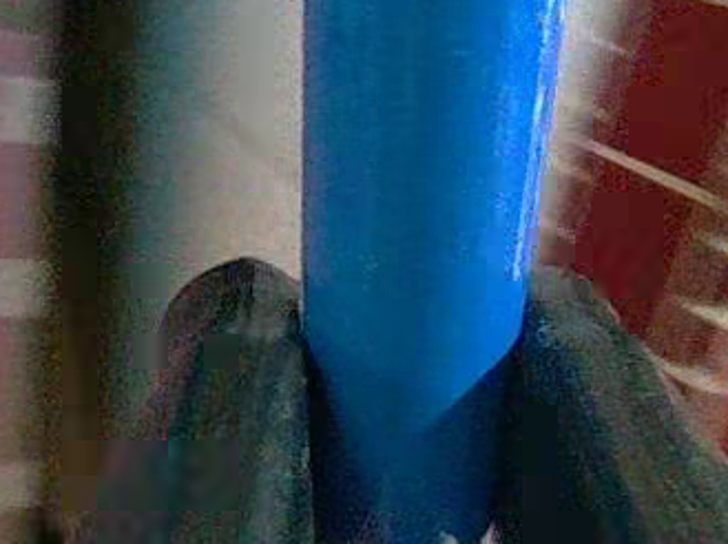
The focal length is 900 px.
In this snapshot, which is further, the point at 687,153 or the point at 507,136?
the point at 687,153

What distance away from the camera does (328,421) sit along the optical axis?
0.265 feet

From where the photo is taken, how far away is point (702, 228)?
0.236 meters

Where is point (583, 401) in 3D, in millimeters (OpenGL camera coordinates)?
(17, -10, -71)

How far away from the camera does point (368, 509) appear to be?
3.28 inches

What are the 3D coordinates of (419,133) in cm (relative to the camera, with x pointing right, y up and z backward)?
(0.4, 1.0, -6.8)

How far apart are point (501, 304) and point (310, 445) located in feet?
0.074

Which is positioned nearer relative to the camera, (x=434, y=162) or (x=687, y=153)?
(x=434, y=162)

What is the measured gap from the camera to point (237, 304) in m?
0.079

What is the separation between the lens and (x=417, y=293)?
0.239ft

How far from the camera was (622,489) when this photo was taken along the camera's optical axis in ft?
0.209

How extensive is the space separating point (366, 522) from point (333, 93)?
0.040 meters

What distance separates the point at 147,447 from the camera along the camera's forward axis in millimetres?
64

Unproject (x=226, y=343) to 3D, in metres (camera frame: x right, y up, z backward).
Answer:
(-0.012, -0.006, -0.074)

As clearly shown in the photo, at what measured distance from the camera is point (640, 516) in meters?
0.062

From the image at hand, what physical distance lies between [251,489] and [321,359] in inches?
0.76

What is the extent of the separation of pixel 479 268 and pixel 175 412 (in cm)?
2.7

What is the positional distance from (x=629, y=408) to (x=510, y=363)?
0.013m

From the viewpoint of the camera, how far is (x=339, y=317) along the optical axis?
0.076 metres
